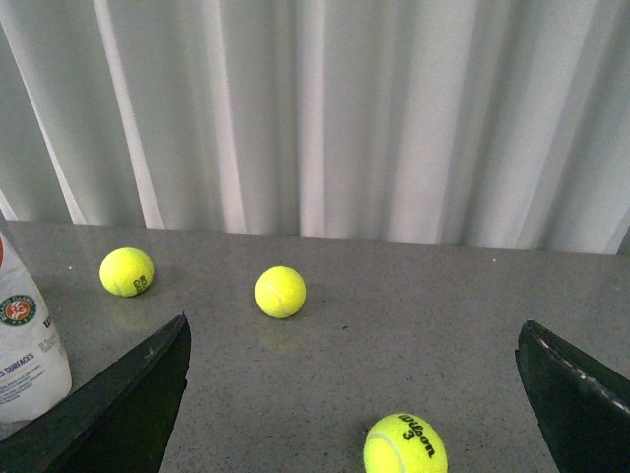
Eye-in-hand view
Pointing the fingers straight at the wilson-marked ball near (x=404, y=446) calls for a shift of two inches to the right and nine inches down.
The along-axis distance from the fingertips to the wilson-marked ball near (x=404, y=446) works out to four inches.
